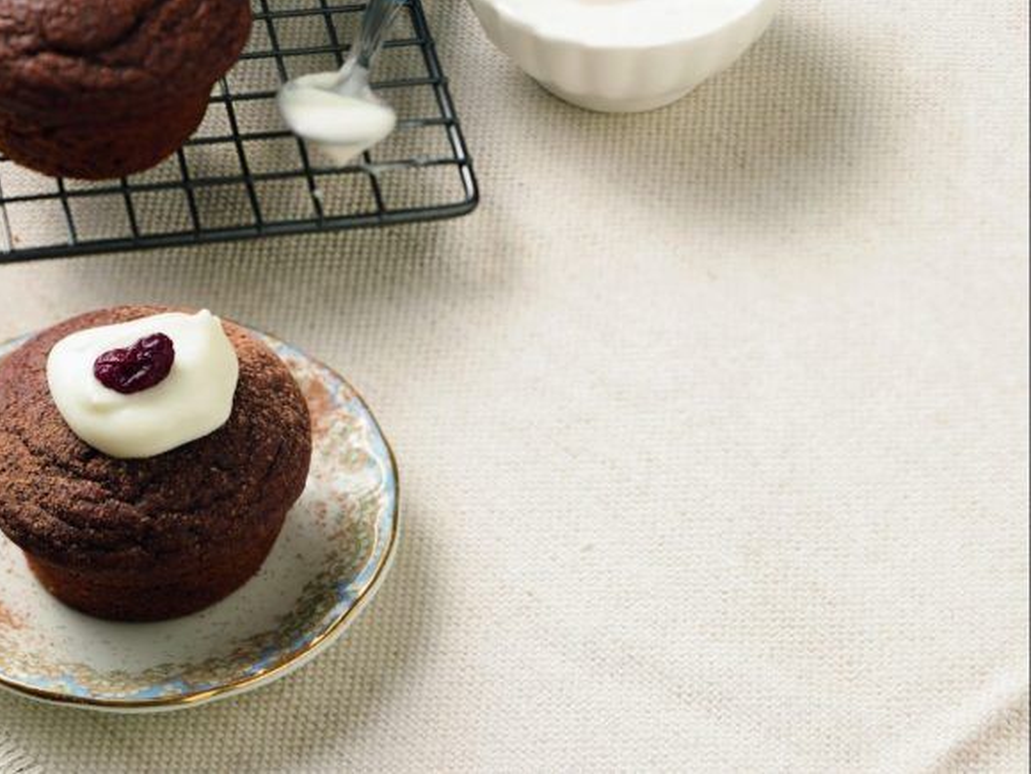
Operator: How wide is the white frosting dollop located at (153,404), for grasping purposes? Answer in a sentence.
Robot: To grasp the white frosting dollop located at (153,404), the gripper must open about 1.6 in.
